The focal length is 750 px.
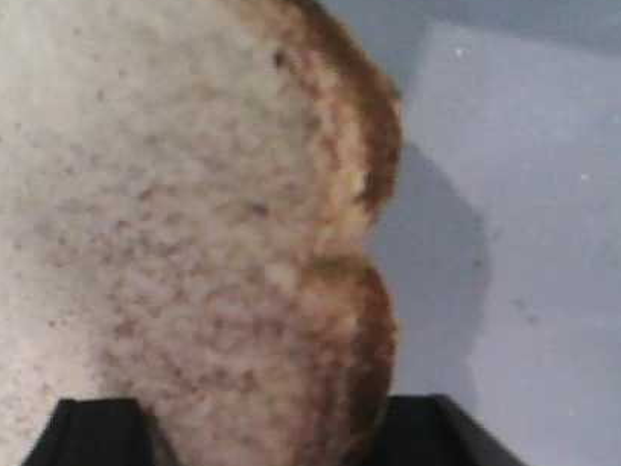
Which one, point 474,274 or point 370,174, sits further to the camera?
point 474,274

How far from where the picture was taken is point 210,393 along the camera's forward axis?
10.9 cm

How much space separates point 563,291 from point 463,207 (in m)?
0.021

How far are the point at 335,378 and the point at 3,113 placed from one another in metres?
0.082

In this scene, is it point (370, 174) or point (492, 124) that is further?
point (492, 124)

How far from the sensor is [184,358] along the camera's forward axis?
112 millimetres

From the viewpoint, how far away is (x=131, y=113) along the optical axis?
11.3 centimetres

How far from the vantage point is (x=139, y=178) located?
0.374 ft

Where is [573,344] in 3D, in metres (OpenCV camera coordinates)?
(0.043, 0.018, 0.128)

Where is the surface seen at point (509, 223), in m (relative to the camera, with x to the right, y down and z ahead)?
(0.033, -0.002, 0.128)

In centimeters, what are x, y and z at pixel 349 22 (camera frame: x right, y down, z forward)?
(0.7, -3.6, 13.2)

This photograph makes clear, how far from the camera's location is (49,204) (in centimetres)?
13.0

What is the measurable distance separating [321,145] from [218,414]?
43mm

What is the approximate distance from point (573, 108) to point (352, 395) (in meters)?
0.058

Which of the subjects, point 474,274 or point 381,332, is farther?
point 474,274

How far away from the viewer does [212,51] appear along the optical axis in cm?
10.2

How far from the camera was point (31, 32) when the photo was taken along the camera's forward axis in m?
0.127

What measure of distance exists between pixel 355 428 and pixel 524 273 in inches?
1.74

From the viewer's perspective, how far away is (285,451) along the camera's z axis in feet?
0.339

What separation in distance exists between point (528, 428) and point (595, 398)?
0.012 meters

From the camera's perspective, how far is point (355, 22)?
132mm
